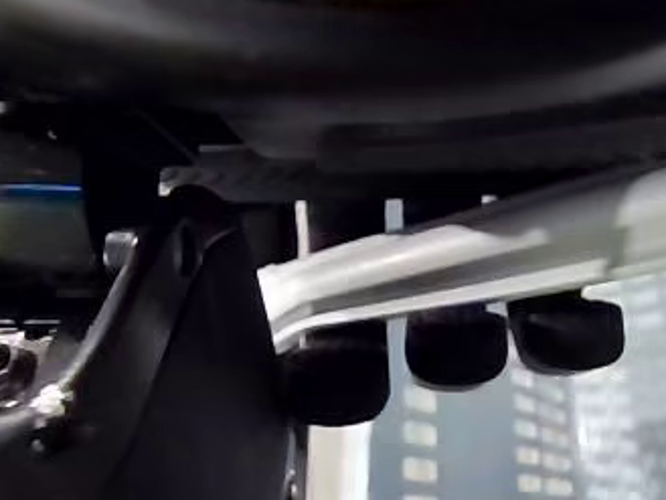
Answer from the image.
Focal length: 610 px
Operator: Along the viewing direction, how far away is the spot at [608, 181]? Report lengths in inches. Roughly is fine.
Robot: 3
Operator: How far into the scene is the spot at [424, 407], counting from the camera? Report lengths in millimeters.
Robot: 214
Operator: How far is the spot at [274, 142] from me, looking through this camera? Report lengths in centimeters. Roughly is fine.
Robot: 6
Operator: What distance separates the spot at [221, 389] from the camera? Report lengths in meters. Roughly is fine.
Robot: 0.07
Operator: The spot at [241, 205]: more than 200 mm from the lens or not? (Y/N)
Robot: N
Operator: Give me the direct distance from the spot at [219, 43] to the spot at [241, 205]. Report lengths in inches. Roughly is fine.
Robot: 2
